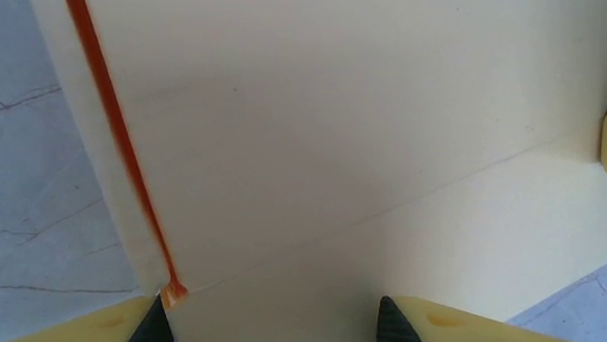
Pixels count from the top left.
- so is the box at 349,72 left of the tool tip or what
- no
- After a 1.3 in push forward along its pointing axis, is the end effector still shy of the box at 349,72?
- no
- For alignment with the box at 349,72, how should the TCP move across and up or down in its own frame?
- right: 0.5 in and up: 1.8 in
